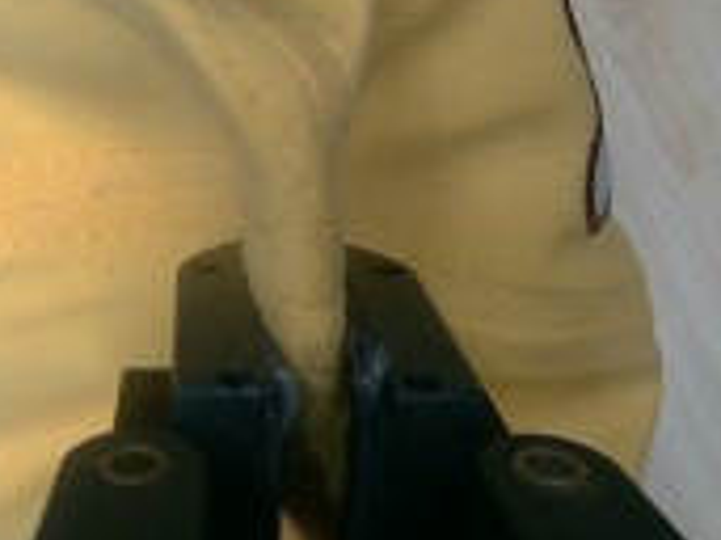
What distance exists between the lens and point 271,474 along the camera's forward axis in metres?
0.080

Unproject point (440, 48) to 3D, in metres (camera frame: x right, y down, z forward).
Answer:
(0.012, -0.034, 0.147)

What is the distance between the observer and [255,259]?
92 millimetres

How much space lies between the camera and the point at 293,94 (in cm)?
8.8

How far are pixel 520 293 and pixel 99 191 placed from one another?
7.3cm

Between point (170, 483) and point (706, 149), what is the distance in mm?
284

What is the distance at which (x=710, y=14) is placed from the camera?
320 millimetres

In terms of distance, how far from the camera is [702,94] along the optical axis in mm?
319

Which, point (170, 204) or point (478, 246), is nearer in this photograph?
point (170, 204)

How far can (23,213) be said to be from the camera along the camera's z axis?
0.409ft

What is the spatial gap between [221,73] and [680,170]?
25.6 centimetres

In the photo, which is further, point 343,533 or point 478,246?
point 478,246

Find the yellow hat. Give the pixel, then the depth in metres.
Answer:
(149, 200), 0.126 metres

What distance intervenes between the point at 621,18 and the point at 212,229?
22.4 cm

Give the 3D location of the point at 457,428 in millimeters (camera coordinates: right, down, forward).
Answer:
(8, 13, 81)

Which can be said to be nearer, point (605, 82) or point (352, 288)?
point (352, 288)

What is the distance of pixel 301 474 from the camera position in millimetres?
93

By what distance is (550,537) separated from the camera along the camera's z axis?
67 millimetres
